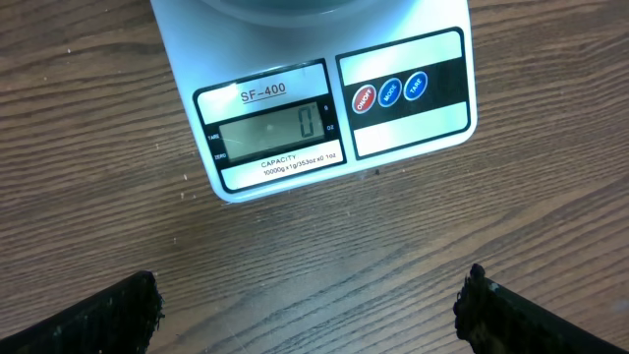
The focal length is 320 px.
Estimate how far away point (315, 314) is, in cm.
20.5
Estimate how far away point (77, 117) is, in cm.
17.2
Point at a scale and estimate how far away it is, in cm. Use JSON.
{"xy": [326, 83], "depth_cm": 16.2}
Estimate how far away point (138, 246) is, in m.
0.186
